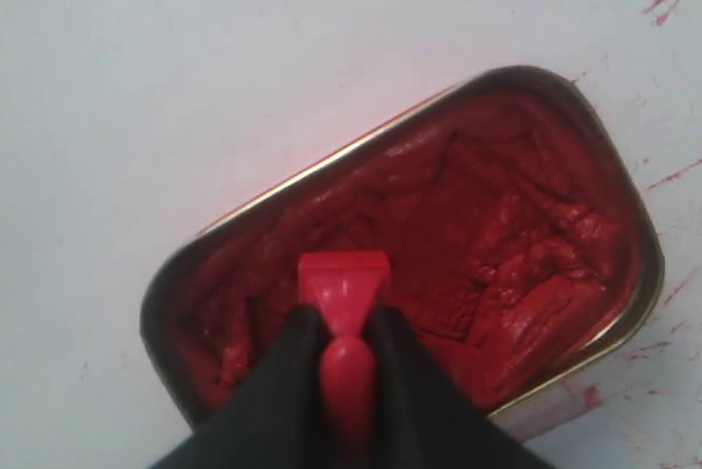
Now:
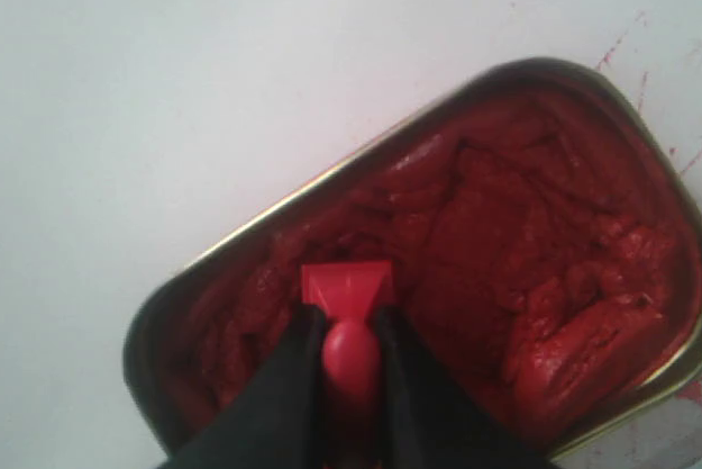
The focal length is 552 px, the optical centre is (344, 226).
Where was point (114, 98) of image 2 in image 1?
out of view
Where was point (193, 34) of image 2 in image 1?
out of view
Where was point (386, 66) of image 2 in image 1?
[394, 35]
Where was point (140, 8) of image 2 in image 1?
out of view
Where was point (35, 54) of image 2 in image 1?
out of view
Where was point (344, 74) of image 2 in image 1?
[352, 28]
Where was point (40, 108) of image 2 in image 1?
out of view
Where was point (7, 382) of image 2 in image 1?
out of view
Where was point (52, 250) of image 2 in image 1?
out of view
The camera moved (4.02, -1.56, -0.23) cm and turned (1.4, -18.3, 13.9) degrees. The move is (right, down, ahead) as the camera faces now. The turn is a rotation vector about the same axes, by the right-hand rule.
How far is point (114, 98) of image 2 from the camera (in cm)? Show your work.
In image 1: out of view, so can't triangulate
Depth by eye ≈ 18.0 cm
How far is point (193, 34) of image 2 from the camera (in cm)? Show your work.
In image 1: out of view, so can't triangulate
Depth by eye ≈ 17.2 cm
